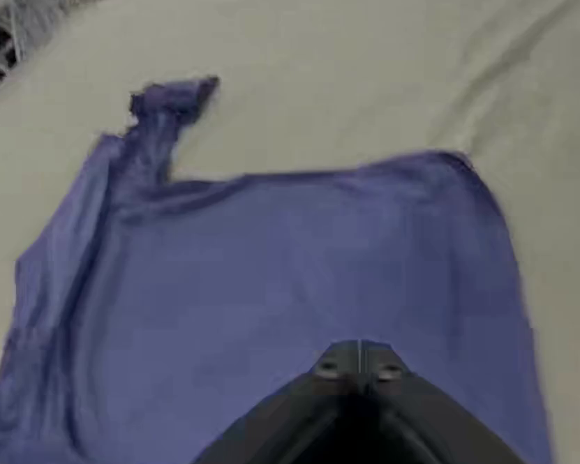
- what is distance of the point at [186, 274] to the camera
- About 39.1 cm from the camera.
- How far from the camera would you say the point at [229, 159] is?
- Estimated at 46.9 cm.
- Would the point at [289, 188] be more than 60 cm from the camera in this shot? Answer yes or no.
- No.
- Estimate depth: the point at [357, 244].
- 34.4 cm from the camera.
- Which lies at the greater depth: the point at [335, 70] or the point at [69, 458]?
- Probably the point at [335, 70].
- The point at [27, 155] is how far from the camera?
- About 68.5 cm from the camera.
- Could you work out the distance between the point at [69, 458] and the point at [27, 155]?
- Roughly 60.2 cm in a straight line.
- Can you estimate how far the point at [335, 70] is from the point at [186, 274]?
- Roughly 33.0 cm in a straight line.
